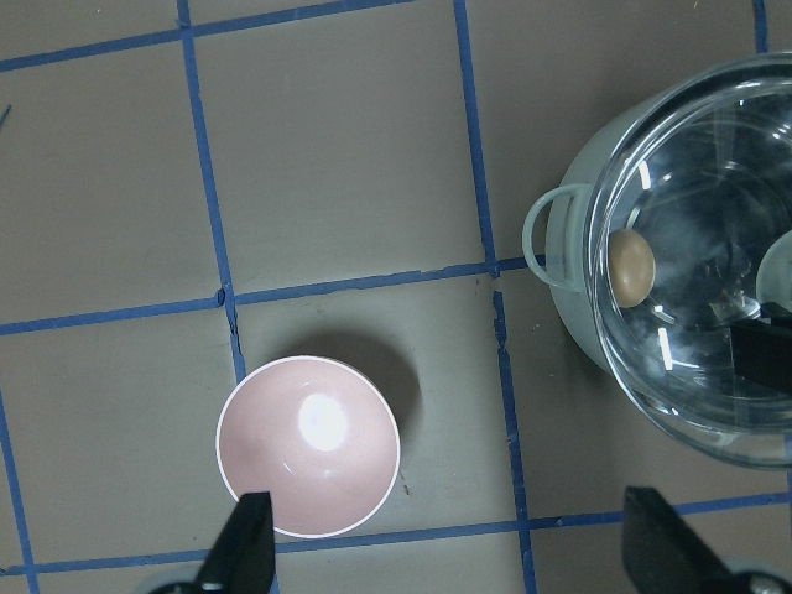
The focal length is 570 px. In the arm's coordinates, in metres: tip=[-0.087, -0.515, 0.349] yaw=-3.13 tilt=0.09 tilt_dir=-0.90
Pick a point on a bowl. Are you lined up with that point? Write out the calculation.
Bowl: pixel (306, 430)
Where the gripper would land: (439, 346)
Gap right in the picture ≈ -0.122 m
Gap up in the picture ≈ -0.074 m
Picture right, in the arm's axes = (cos(yaw), sin(yaw)) = (cos(-3.13), sin(-3.13)) = (-1.000, -0.012)
Picture up, in the arm's axes = (-sin(yaw), cos(yaw)) = (0.012, -1.000)
Move = gap right × picture right + gap up × picture up = -0.122 × (-1.000, -0.012) + (-0.074) × (0.012, -1.000) = (0.121, 0.075) m
New position = tip + move = (-0.087, -0.515) + (0.121, 0.075) = (0.034, -0.440) m
Distance to move = √(0.121² + 0.075²) = 0.142 m
Lined up (within 0.02 m)? 0.142 ≥ 0.02, so no
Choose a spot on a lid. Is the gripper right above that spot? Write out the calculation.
Lid: pixel (694, 182)
Where the gripper would land: (439, 346)
Gap right in the picture ≈ 0.205 m
Gap up in the picture ≈ 0.133 m
Picture right, in the arm's axes = (cos(yaw), sin(yaw)) = (cos(-3.13), sin(-3.13)) = (-1.000, -0.012)
Picture up, in the arm's axes = (-sin(yaw), cos(yaw)) = (0.012, -1.000)
Move = gap right × picture right + gap up × picture up = 0.205 × (-1.000, -0.012) + 0.133 × (0.012, -1.000) = (-0.203, -0.135) m
New position = tip + move = (-0.087, -0.515) + (-0.203, -0.135) = (-0.290, -0.650) m
Distance to move = √((-0.203)² + (-0.135)²) = 0.244 m
Lined up (within 0.02 m)? 0.244 ≥ 0.02, so no
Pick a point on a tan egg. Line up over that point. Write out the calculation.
Tan egg: pixel (631, 259)
Where the gripper would land: (439, 346)
Gap right in the picture ≈ 0.143 m
Gap up in the picture ≈ 0.072 m
Picture right, in the arm's axes = (cos(yaw), sin(yaw)) = (cos(-3.13), sin(-3.13)) = (-1.000, -0.012)
Picture up, in the arm's axes = (-sin(yaw), cos(yaw)) = (0.012, -1.000)
Move = gap right × picture right + gap up × picture up = 0.143 × (-1.000, -0.012) + 0.072 × (0.012, -1.000) = (-0.142, -0.074) m
New position = tip + move = (-0.087, -0.515) + (-0.142, -0.074) = (-0.229, -0.589) m
Distance to move = √((-0.142)² + (-0.074)²) = 0.160 m
Lined up before the move (within 0.02 m)? 0.160 ≥ 0.02, so no
